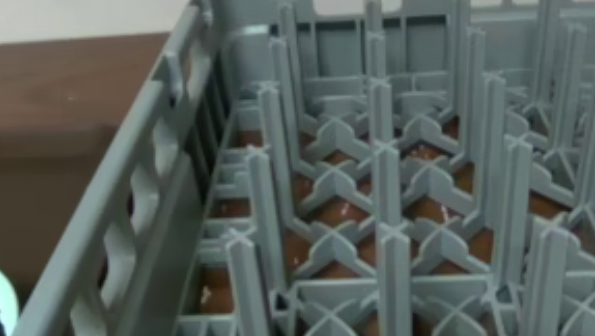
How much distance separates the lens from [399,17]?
0.455 metres

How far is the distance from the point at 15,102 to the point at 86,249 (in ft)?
1.113

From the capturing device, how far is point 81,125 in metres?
0.478

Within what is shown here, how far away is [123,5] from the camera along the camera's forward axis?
59.4 cm

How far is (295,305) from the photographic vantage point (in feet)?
1.010

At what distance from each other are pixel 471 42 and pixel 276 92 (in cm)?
15.4

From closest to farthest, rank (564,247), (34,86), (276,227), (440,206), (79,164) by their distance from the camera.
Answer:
(564,247) < (276,227) < (440,206) < (79,164) < (34,86)

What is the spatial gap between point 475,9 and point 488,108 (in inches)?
6.53

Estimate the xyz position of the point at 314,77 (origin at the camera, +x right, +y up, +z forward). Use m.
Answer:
(0.012, 0.065, 0.476)

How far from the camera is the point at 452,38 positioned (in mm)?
439

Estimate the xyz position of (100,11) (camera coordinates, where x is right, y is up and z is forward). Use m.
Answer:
(-0.175, 0.140, 0.598)

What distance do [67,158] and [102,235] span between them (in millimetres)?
233

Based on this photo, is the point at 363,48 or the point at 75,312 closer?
the point at 75,312

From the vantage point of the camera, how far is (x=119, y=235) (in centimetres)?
26.6

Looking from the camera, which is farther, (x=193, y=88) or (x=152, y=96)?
(x=193, y=88)

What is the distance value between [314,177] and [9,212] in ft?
0.600

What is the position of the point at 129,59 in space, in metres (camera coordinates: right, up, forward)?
(-0.140, 0.092, 0.566)

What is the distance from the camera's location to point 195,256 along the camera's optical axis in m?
0.343

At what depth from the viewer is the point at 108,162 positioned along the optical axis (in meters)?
0.262

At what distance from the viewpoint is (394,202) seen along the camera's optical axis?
1.137 ft

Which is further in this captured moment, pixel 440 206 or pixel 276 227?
pixel 440 206

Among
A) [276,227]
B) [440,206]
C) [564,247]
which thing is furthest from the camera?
[440,206]
